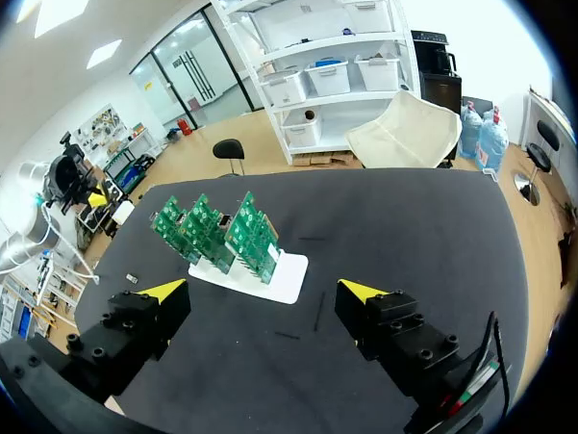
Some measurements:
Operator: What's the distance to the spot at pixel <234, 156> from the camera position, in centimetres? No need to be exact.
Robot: 121 centimetres
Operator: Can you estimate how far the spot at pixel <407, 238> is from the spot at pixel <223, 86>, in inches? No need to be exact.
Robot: 151 inches
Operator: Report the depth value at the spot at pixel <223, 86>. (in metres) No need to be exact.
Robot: 2.97 metres
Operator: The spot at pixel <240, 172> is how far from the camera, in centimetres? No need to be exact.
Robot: 199 centimetres
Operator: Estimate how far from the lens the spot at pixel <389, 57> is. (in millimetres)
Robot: 946 millimetres
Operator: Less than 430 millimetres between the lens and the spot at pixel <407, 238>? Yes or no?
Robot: yes
